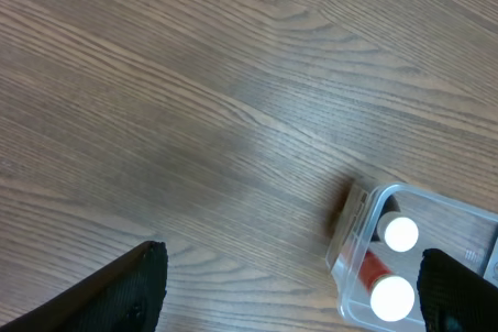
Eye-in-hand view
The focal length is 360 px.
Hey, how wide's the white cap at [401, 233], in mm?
I'd say 29 millimetres.
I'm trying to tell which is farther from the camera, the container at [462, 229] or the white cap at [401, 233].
The container is further away.
